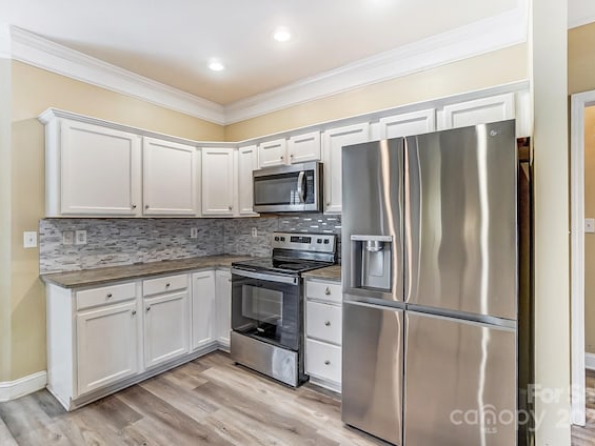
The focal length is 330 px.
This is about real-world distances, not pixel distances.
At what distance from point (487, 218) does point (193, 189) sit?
2.75m

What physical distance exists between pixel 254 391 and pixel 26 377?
5.77 feet

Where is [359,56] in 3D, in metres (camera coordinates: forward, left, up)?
(2.88, -0.55, 1.48)

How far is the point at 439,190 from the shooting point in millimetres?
1726

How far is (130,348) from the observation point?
8.54 feet

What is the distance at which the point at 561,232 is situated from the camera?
157 cm

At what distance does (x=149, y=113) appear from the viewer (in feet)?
11.1

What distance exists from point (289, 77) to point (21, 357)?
10.9 feet

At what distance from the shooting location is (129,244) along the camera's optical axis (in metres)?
3.21

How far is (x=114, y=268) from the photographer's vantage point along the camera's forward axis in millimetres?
2957

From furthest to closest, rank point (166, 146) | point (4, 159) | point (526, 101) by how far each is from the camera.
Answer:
point (166, 146)
point (4, 159)
point (526, 101)

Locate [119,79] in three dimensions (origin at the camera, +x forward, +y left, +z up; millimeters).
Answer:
(3108, 1695, 1370)

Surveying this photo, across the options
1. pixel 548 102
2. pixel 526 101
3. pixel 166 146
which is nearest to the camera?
pixel 548 102

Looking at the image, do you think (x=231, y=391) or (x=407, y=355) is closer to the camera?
(x=407, y=355)

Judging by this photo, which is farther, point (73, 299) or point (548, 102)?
point (73, 299)

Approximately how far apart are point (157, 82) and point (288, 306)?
103 inches

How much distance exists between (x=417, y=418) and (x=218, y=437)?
1210 mm

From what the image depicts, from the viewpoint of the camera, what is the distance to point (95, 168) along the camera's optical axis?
2670 millimetres

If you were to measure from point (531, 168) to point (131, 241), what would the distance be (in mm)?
3302

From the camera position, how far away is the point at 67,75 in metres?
2.78

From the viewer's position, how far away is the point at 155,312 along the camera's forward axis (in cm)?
278

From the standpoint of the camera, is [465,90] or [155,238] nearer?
[465,90]

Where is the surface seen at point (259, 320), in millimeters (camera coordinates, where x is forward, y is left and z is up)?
(2933, 341, -877)
